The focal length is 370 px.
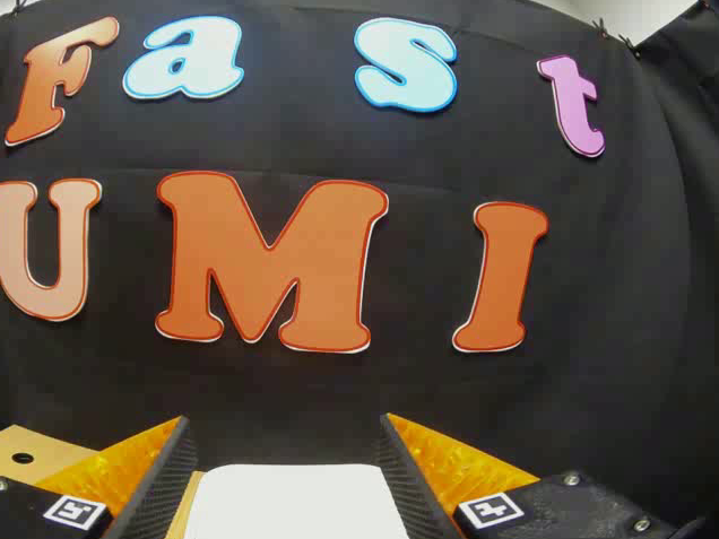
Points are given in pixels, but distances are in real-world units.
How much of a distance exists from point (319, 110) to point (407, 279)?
13.21 inches

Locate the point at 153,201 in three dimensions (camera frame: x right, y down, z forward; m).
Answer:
(-0.326, -0.126, 0.502)

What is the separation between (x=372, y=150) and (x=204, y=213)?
28.4cm

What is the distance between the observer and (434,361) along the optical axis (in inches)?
23.59

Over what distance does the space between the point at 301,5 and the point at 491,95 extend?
1.303 feet

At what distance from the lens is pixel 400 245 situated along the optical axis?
56.1cm

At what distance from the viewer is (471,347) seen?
605 millimetres

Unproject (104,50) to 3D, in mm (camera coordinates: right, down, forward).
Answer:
(-472, -509, 455)

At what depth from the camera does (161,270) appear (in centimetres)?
51.7

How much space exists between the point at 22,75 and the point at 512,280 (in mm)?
1142

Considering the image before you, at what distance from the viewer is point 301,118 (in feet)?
1.71

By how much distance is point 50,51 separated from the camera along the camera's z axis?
42.6 centimetres

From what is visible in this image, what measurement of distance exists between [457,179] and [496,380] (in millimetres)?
416

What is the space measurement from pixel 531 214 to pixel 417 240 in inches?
9.03

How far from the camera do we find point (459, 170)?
1.850 feet

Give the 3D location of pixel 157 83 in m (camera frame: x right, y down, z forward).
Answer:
(-0.335, -0.381, 0.484)

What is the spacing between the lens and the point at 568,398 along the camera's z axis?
67.0 centimetres

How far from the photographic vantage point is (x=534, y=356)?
635mm
